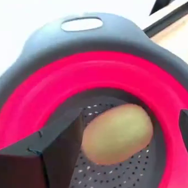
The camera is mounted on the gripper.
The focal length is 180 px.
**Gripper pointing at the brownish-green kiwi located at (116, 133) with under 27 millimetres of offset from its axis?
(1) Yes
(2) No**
2

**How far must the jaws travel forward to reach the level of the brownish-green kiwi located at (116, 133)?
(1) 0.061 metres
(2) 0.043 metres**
2

